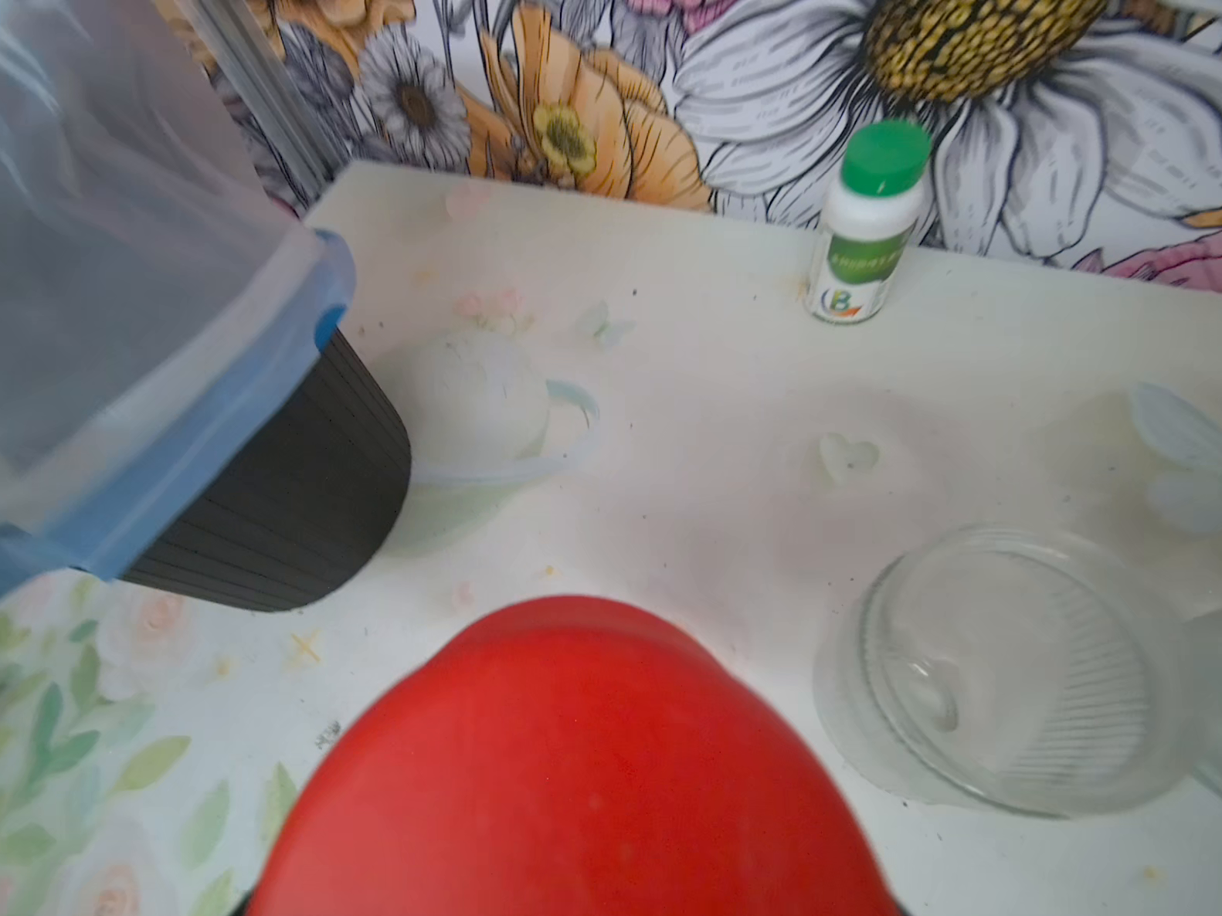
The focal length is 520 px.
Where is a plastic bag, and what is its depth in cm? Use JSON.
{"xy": [68, 256], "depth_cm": 15.3}
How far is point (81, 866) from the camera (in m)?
0.332
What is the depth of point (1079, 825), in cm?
23.0
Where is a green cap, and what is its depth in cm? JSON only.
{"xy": [887, 152], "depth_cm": 27.3}
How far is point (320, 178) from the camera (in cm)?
62.4
